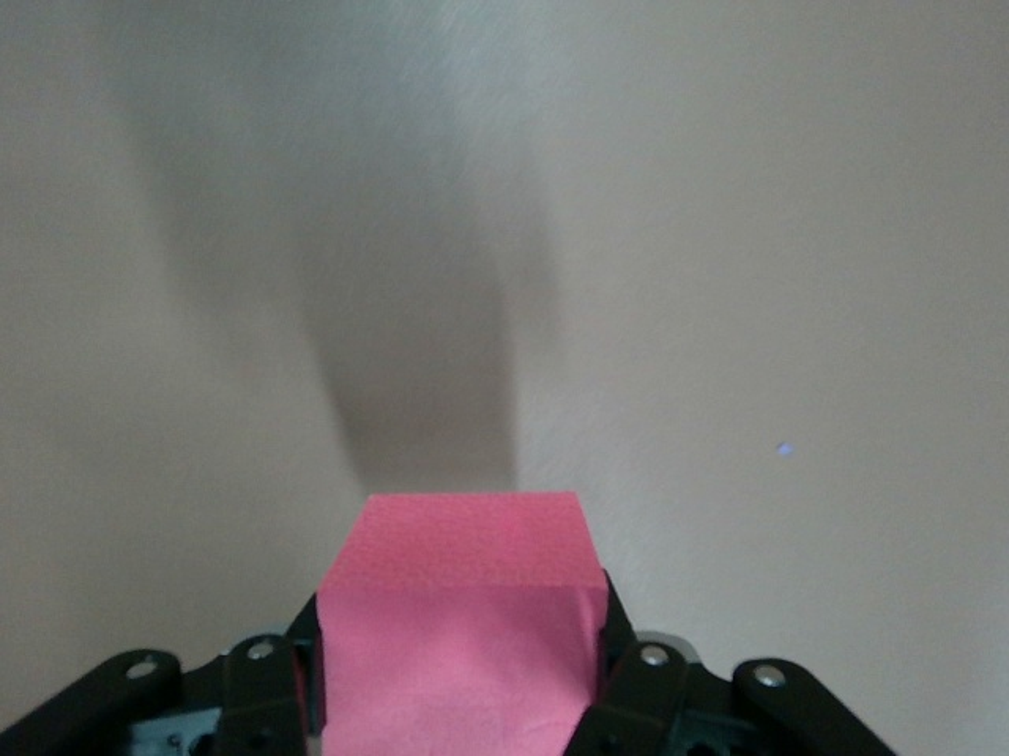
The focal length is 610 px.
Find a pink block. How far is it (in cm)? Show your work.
Pixel: (464, 599)
Opposite edges: (320, 624), (601, 624)
Size in the image = 601 - 320 = 281 px
True size: about 5.8 cm
Distance = focal length * true size / size in the image = 610 * 5.8 / 281 = 12.6 cm
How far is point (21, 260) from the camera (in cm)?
23.0
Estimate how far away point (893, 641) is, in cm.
27.7
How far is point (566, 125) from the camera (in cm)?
23.3
